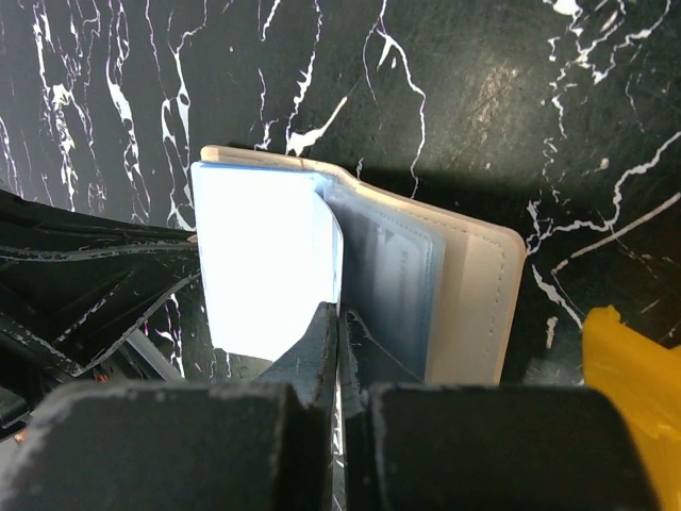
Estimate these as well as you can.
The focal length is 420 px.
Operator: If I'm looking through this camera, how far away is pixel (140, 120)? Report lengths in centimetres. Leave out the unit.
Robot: 23.1
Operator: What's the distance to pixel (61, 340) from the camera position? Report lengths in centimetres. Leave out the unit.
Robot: 17.3
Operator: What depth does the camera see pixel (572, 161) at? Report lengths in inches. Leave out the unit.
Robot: 4.3
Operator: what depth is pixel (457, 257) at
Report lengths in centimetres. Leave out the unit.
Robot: 11.8
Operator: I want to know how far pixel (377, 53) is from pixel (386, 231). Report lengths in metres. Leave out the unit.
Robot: 0.057
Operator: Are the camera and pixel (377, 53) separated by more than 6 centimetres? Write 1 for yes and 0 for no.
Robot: 1
